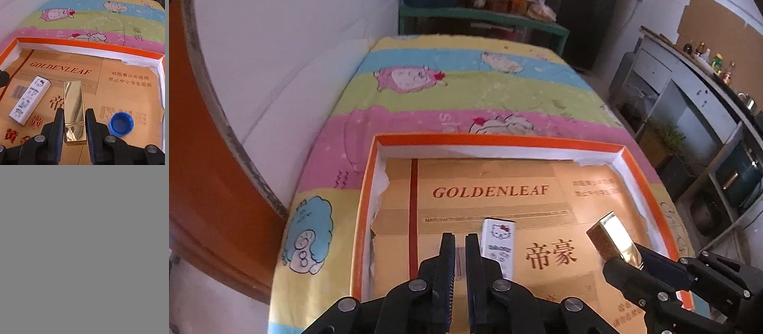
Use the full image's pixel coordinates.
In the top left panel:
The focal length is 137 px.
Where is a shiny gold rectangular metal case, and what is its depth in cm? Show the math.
Pixel: (74, 108)
Endpoints: (64, 113), (84, 112)
Span in pixels = sqrt((84 - 64)^2 + (113 - 112)^2) = 20 px
True span: about 1.7 cm
Depth = focal length * true span / span in pixels = 137 * 1.7 / 20 = 11.6 cm
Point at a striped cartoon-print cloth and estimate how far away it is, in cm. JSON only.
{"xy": [99, 19], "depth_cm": 35.5}
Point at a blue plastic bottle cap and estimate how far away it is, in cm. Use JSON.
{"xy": [121, 124], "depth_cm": 16.0}
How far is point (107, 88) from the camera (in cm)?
20.4
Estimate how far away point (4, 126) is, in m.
0.175
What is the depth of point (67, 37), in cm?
30.5
